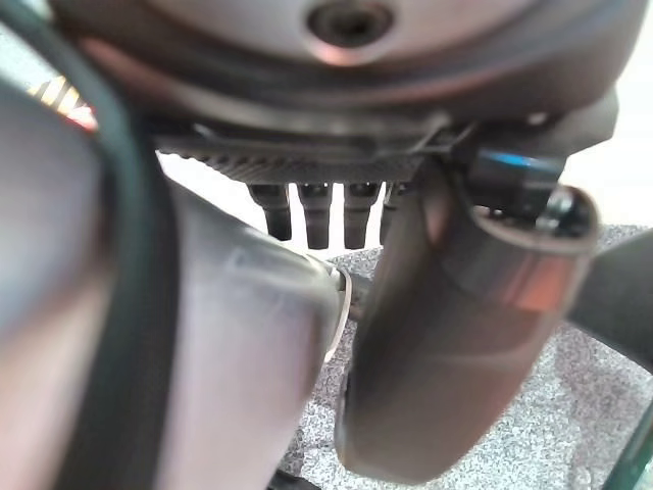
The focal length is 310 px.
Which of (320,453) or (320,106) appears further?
(320,453)

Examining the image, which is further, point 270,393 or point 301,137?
point 270,393

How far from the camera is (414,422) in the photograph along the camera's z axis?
0.080 metres

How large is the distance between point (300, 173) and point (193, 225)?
0.101 feet

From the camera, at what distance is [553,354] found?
0.471 meters

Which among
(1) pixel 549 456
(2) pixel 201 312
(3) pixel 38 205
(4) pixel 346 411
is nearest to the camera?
(3) pixel 38 205

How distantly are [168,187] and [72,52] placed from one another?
25 mm

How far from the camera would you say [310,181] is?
9.0cm

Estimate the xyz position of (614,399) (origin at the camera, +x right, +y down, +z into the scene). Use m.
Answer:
(0.411, 0.211, 0.469)

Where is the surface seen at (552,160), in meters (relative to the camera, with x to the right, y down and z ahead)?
(0.036, -0.017, 0.053)

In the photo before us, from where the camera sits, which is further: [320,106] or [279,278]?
[279,278]

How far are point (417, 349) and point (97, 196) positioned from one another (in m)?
0.067

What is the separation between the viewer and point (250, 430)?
8.8cm

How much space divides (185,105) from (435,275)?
5.6cm

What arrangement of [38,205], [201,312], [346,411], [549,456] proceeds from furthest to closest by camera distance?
[549,456] > [346,411] > [201,312] > [38,205]

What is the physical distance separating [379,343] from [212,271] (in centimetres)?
4.3

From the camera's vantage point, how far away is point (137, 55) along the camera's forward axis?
0.154ft

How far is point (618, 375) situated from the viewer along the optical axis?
474 mm

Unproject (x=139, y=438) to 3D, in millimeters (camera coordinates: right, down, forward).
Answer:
(-38, 34, 58)

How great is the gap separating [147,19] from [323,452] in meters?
0.549

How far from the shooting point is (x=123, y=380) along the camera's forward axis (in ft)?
0.181

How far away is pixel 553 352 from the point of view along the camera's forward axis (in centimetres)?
47.1

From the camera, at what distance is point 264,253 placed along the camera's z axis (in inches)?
3.45
